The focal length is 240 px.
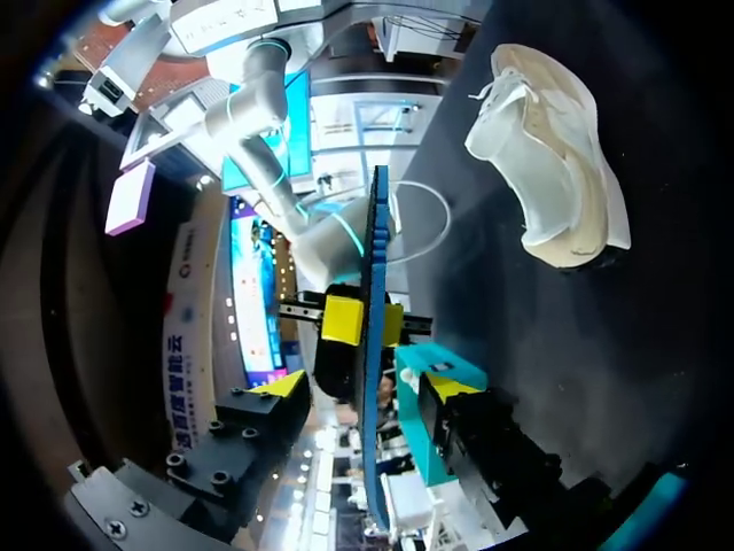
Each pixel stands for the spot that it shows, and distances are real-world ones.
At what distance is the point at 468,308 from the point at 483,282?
93mm

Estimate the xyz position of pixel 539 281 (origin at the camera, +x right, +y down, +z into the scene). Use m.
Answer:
(0.249, 0.001, 0.282)

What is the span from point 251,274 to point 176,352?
2.874 metres

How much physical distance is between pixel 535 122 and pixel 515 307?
0.296 meters

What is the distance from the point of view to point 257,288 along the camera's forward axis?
5.966 metres

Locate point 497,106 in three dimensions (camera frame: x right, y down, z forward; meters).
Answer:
(0.110, -0.145, 0.140)

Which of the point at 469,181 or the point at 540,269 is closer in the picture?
the point at 540,269

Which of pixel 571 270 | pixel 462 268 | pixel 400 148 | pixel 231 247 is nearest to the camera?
pixel 571 270

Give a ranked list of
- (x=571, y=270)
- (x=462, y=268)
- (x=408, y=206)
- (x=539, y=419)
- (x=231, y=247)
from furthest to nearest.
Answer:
(x=231, y=247)
(x=408, y=206)
(x=462, y=268)
(x=539, y=419)
(x=571, y=270)

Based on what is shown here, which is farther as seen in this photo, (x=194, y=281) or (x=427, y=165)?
(x=194, y=281)

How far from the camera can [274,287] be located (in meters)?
6.059

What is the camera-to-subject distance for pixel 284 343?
6127 mm

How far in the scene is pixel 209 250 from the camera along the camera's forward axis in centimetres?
460.7

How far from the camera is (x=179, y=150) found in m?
2.673

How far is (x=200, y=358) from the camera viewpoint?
428.1 centimetres

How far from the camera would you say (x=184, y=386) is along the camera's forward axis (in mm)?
4065

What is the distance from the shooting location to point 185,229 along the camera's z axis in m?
4.458

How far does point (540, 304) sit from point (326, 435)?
22.948ft

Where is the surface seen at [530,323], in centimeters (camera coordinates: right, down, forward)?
(25.4, 6.4, 30.7)

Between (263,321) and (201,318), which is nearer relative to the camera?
(201,318)

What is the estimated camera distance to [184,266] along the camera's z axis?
14.499ft

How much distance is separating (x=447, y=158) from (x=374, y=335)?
1.819 feet

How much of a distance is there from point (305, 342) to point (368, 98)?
583.4cm
